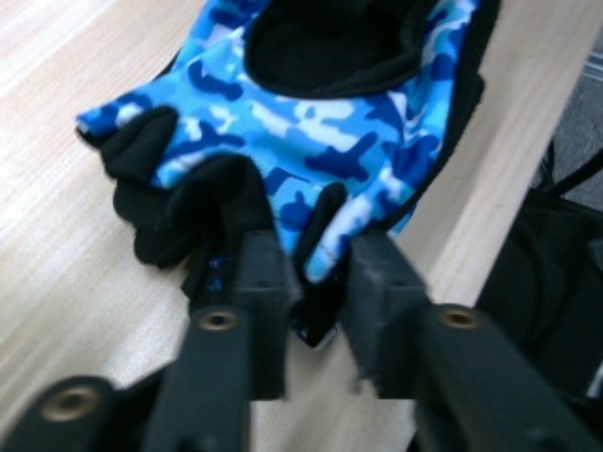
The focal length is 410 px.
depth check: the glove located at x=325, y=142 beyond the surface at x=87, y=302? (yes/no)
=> No.
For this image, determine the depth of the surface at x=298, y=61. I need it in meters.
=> 0.099 m.
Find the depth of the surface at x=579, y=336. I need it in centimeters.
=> 19.9 cm.
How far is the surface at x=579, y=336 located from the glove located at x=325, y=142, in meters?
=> 0.183 m.
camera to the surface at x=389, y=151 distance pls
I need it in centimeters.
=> 8.7 cm.
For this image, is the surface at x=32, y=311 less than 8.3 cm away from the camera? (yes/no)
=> No.
